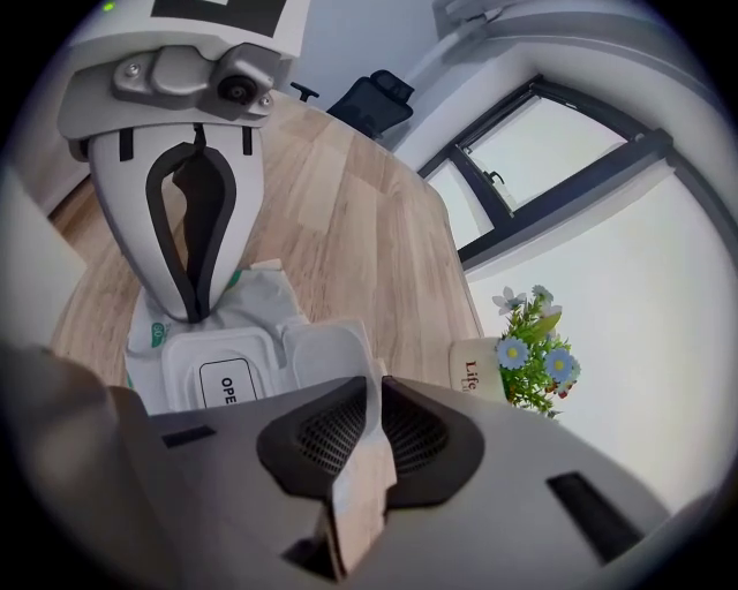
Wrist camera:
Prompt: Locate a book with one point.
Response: I can't answer that: there isn't a book in the photo.

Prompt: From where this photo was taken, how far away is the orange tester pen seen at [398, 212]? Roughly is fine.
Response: This photo doesn't show any orange tester pen.

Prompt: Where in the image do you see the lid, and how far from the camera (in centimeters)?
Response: [225, 386], 7 cm

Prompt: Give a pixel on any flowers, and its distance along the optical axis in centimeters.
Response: [520, 361], 15 cm

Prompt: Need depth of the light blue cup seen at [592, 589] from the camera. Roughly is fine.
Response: The camera can't see the light blue cup from here.

